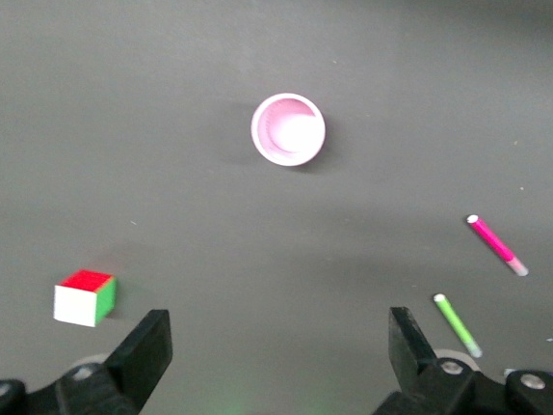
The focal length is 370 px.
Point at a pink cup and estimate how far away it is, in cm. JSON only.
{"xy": [287, 128], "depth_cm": 54.7}
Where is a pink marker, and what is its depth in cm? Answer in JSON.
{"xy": [473, 220], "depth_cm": 57.7}
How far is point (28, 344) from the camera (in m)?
0.662
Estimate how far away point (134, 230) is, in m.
0.609
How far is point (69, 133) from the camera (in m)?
0.579
